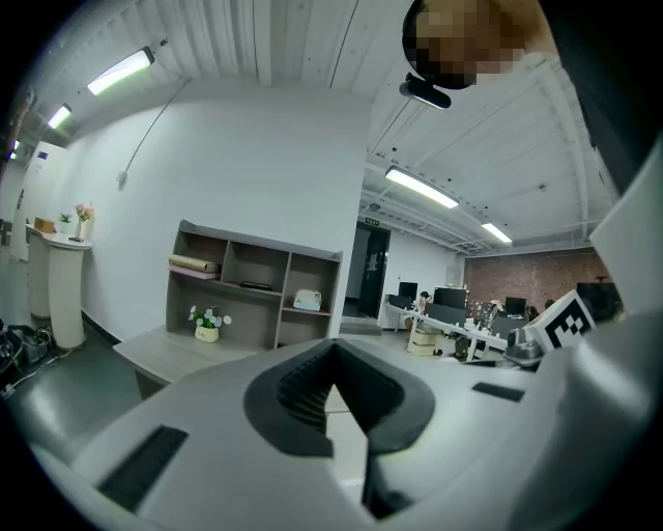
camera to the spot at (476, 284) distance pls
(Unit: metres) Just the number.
4.14
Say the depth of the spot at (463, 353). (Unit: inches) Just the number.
81
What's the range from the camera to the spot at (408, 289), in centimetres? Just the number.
331
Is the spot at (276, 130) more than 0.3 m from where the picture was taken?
Yes
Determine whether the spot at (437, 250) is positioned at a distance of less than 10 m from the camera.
Yes
